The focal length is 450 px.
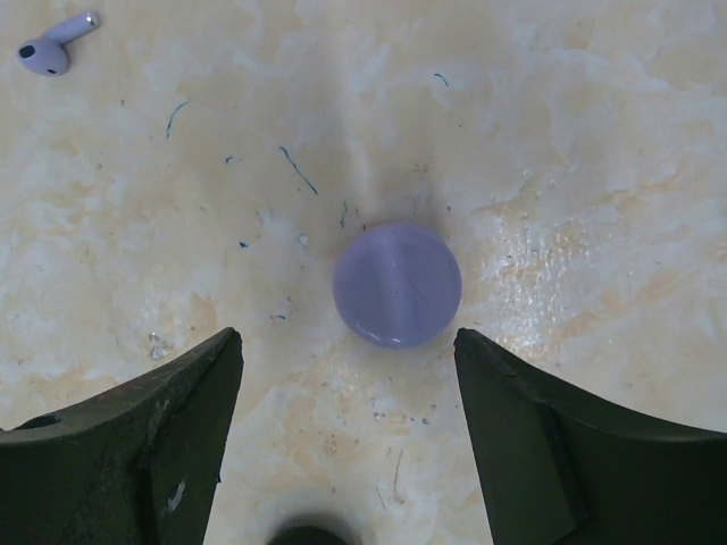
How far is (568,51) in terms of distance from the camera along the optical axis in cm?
16.6

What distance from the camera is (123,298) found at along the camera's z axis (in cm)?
19.5

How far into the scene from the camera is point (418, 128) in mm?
174

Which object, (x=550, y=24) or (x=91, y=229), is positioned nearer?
(x=550, y=24)

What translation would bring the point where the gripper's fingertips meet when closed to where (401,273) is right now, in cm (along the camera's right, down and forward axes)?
(1.8, -2.1, 2.1)

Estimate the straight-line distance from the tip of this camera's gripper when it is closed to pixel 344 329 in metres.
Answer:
0.041

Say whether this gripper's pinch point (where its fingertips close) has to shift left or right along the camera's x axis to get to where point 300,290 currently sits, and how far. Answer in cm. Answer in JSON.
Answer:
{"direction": "left", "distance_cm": 2.3}

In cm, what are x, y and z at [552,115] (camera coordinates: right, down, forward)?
(7.3, -6.2, 17.0)

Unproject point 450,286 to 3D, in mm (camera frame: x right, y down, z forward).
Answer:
(33, 4, 168)

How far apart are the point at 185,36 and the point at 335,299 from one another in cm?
12.0

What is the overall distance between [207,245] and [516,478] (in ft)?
0.484

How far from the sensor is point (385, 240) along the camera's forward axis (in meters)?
0.171

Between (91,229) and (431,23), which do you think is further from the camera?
(91,229)

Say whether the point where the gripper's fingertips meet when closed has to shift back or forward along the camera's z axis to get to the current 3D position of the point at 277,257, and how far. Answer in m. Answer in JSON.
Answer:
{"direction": "forward", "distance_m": 0.038}

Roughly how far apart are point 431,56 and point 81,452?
16.7cm

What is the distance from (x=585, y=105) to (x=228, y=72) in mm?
139

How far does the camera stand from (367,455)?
0.652 ft

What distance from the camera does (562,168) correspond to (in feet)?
0.566

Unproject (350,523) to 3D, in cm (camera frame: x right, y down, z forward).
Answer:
(-0.6, 11.5, 20.5)

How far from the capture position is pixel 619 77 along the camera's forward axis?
166mm

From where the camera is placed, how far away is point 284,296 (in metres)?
0.189

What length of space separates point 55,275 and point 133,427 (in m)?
0.157

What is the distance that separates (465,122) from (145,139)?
130 millimetres

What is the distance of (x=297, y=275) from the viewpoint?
0.615ft
